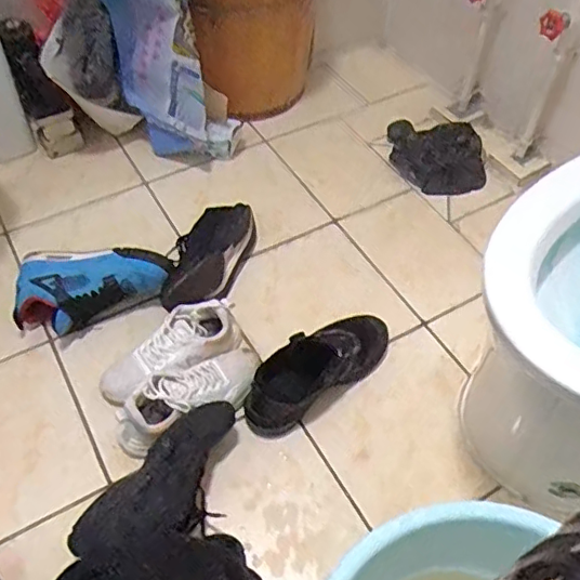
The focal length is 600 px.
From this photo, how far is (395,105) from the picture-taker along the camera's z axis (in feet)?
4.91

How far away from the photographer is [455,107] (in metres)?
1.44

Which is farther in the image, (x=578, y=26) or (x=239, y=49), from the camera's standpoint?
(x=239, y=49)

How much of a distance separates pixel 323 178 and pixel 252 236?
248 mm

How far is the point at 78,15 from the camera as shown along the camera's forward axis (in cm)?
133.0

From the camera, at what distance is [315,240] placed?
1.23 metres

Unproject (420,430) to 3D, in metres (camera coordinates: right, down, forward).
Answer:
(0.215, 0.231, 0.988)

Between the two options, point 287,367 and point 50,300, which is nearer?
point 287,367

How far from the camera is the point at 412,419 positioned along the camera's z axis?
3.278 ft

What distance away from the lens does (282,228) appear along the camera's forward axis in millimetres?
1246

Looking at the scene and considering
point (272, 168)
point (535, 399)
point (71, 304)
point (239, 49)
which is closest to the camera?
point (535, 399)

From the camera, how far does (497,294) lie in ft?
2.19

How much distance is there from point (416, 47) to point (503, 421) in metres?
1.00

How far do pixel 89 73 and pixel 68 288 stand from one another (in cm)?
50.3

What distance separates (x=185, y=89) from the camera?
1.25 meters

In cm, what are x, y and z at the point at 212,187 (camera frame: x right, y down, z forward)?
(-17.6, -23.2, 136.4)

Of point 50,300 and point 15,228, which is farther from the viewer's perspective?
point 15,228

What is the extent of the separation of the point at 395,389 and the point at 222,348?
0.31 meters

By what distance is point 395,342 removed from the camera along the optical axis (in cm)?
109.4

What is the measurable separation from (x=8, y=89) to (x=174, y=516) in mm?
934

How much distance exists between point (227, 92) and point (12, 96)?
0.45 m

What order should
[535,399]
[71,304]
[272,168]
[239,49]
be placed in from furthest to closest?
[272,168] → [239,49] → [71,304] → [535,399]

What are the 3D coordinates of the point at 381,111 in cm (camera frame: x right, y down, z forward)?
(22.5, -43.9, 147.9)
